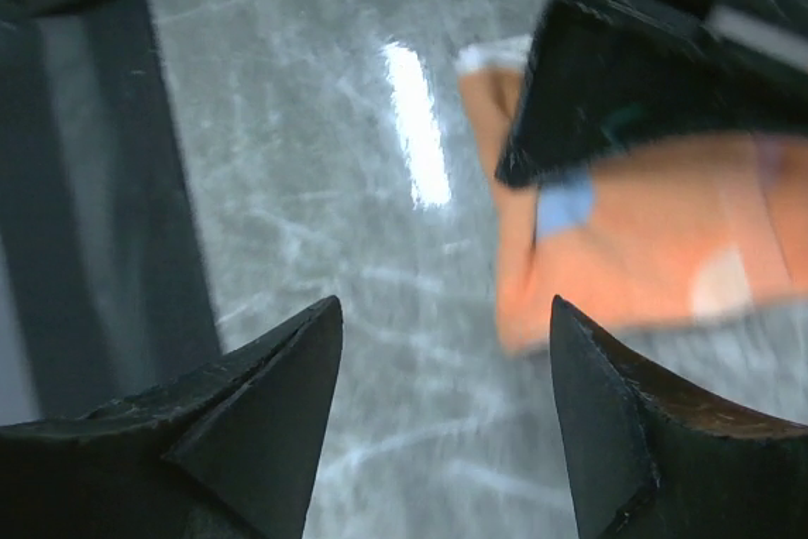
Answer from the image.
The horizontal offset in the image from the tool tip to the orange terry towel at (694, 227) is 9.2 cm to the right.
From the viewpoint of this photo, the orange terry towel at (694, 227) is 20.8 cm away.
